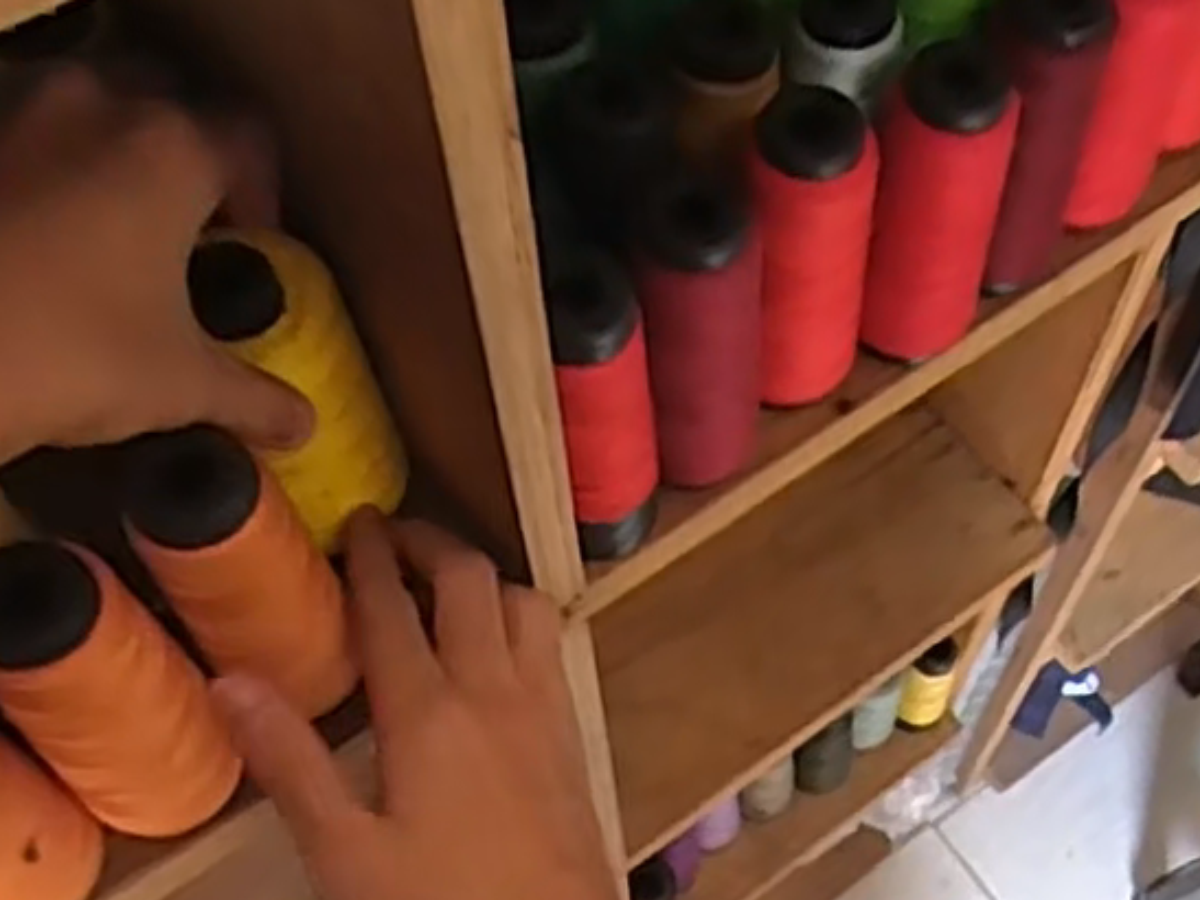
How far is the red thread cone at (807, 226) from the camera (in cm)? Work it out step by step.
Edge pixels: (813, 86), (813, 402)
Actual size ~ 9.8 cm
Apparent size = 402 - 86 = 316 px
Focal length ~ 1420 px
Distance from the camera = focal length * actual size / apparent size = 1420 * 9.8 / 316 = 44.0 cm
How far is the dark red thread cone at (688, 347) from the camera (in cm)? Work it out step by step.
Edge pixels: (682, 172), (724, 481)
Actual size ~ 9.4 cm
Apparent size = sqrt((724 - 682)**2 + (481 - 172)**2) = 312 px
Distance from the camera = focal length * actual size / apparent size = 1420 * 9.4 / 312 = 42.8 cm
